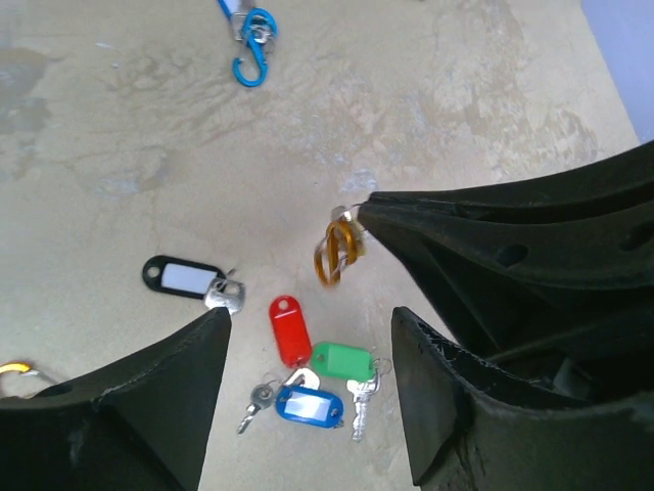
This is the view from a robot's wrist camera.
**What is the true length of the red tag, not its size in pixels in cm? Return JSON.**
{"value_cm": 4.6}

**Depth reading at the red tag in cm? Return JSON.**
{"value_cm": 26.1}

**How wide does the red tag measure in cm? Return JSON.**
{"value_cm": 2.0}

**Measure the red tag near <289, 327> to the blue clip near <258, 20>, straight line. Answer in cm. Return JSON.**
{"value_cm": 20.6}

